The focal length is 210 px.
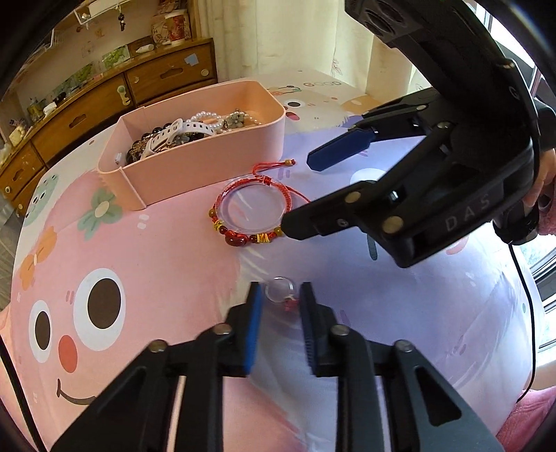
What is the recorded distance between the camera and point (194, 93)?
199 mm

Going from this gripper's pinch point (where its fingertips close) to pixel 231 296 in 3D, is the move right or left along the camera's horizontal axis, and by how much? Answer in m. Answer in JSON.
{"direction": "left", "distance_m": 0.028}

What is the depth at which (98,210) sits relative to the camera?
16.6 centimetres

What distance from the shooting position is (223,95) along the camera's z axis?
21.7 centimetres

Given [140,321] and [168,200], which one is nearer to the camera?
[140,321]

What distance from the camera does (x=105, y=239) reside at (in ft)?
0.487

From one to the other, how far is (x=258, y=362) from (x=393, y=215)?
0.104 metres

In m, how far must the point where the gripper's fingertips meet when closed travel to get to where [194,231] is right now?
0.076

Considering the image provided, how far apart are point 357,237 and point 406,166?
0.277 ft

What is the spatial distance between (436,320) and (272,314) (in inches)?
4.74

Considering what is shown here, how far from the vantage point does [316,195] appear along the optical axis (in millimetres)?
171

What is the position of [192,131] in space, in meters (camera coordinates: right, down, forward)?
(-0.061, -0.076, 0.134)

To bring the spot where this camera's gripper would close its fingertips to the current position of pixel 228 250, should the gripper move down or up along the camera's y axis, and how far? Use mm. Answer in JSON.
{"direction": "up", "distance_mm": 25}

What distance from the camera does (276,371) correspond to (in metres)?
0.105

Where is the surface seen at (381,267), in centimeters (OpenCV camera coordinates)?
(7.4, 2.2, 13.9)

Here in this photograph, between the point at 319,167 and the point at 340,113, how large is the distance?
5.90 inches

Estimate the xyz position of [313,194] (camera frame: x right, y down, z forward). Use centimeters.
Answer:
(3.0, -3.4, 17.2)

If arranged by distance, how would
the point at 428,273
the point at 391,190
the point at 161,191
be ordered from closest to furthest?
the point at 391,190 < the point at 428,273 < the point at 161,191

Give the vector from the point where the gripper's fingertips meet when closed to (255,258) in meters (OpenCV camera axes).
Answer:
(-0.014, -0.020, 0.012)

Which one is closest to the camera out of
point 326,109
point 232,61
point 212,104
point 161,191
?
point 161,191

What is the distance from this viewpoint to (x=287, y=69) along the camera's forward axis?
366 mm

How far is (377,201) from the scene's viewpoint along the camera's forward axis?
78 millimetres

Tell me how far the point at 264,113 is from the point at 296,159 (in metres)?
0.076

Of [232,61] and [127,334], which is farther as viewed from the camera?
[232,61]

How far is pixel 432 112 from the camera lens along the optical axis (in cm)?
8.4

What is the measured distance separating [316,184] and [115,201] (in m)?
0.198

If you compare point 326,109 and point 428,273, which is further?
point 326,109
